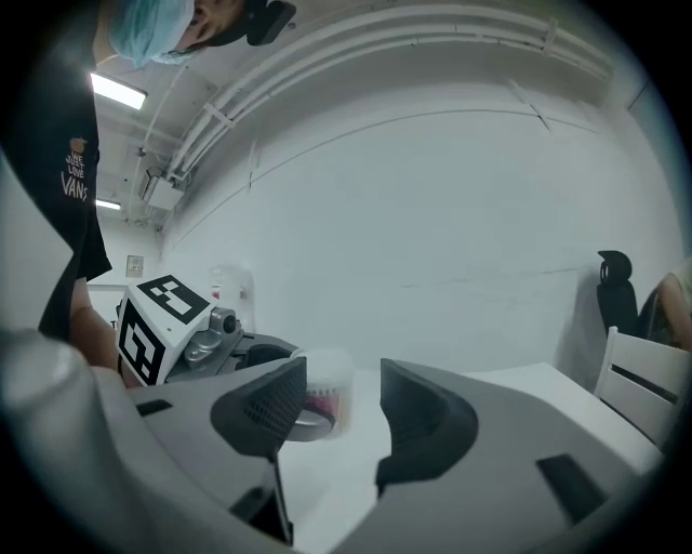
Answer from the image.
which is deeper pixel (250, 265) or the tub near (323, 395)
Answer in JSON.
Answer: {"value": "pixel (250, 265)"}
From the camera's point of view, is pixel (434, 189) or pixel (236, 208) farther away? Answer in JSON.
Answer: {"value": "pixel (236, 208)"}
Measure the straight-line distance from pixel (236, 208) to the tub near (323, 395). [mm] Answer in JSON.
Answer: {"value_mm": 1783}
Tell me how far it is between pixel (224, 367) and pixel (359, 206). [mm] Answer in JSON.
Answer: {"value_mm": 908}
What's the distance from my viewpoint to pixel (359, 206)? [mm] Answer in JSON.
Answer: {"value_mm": 861}
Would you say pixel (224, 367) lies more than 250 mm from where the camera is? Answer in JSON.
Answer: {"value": false}
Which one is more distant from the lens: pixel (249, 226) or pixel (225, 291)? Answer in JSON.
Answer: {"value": "pixel (249, 226)"}
